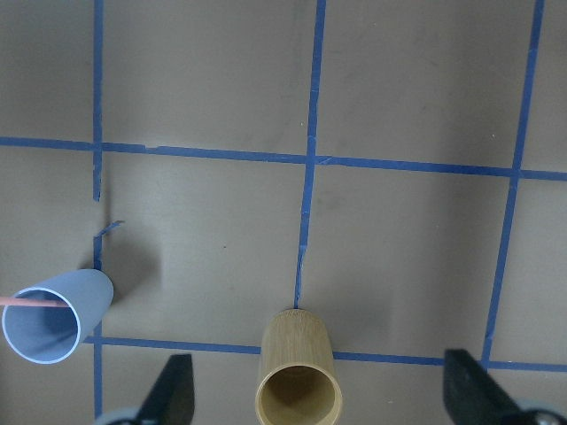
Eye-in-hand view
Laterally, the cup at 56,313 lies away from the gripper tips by 11 inches left.
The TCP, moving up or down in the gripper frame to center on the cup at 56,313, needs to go 3 inches down.
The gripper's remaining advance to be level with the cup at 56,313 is 12 inches.
